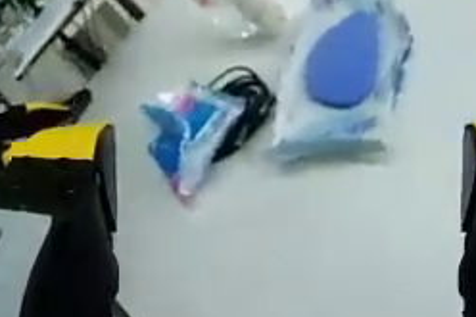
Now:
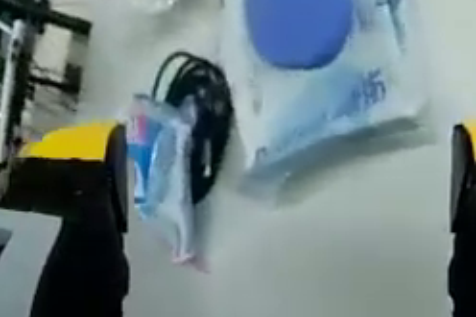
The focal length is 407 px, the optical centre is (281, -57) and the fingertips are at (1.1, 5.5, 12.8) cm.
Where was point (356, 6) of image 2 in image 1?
[376, 85]
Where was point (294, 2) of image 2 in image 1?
[342, 70]
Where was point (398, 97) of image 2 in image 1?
[381, 132]
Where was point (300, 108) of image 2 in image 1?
[317, 125]
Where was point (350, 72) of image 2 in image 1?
[357, 115]
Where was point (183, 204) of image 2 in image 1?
[206, 159]
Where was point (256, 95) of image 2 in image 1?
[292, 111]
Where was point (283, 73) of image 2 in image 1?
[315, 105]
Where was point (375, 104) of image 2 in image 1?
[367, 131]
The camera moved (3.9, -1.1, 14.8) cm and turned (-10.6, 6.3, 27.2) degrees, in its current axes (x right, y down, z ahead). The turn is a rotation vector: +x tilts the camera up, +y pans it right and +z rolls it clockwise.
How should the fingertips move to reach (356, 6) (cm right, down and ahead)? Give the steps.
Same point in image 1: (376, 85)
Lens distortion: too large to triangulate
Depth by eye ~ 18.1 cm
Right of the camera = (x - centre x) * depth / focal length = (356 - 281) * 18.1 / 407 = 3.3 cm
Down from the camera = (y - centre y) * depth / focal length = (6 - (-57)) * 18.1 / 407 = 2.8 cm
Offset = (right, down, depth) - fingertips = (3.3, 2.8, 18.1) - (1.1, 5.5, 12.8) = (2.2, -2.7, 5.3) cm
Between the fingers? no
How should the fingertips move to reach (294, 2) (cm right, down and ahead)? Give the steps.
Same point in image 1: (342, 70)
Lens distortion: too large to triangulate
Depth by eye ~ 21.4 cm
Right of the camera = (x - centre x) * depth / focal length = (294 - 281) * 21.4 / 407 = 0.7 cm
Down from the camera = (y - centre y) * depth / focal length = (2 - (-57)) * 21.4 / 407 = 3.1 cm
Offset = (right, down, depth) - fingertips = (0.7, 3.1, 21.4) - (1.1, 5.5, 12.8) = (-0.4, -2.4, 8.6) cm
Between the fingers? no
